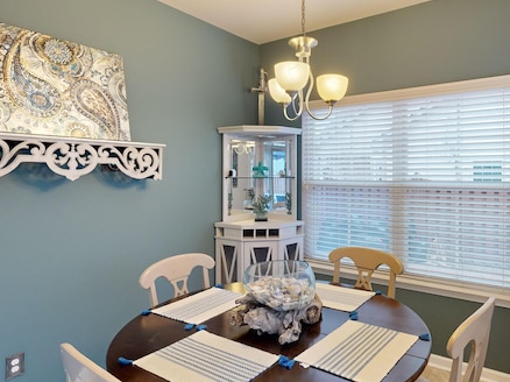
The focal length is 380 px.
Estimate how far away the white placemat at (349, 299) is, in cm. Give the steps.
Edge pixels: (315, 284), (374, 295)
Real size ≈ 31.3 cm
Size in pixels = √((374 - 315)² + (295 - 284)²) = 60 px
Distance from the camera = focal length · real size / size in pixels = 380 · 31.3 / 60 = 198.2 cm
